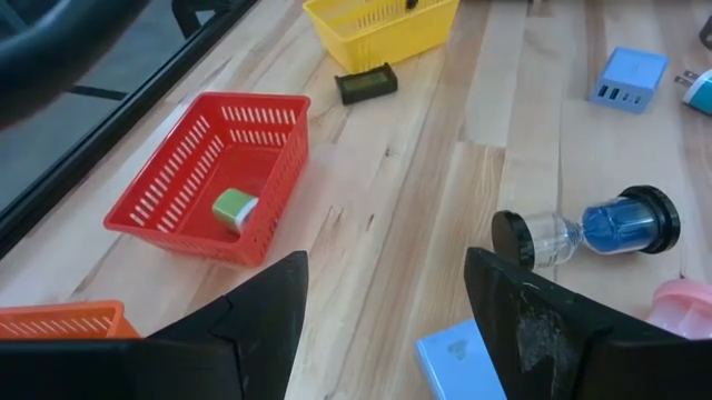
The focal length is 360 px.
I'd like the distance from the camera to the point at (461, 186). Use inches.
~11.9 in
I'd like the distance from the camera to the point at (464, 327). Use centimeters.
~20.9 cm
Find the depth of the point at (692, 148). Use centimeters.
~29.5 cm
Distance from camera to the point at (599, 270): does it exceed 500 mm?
nope
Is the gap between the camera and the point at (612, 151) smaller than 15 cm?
nope
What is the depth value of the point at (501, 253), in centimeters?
~25.0 cm
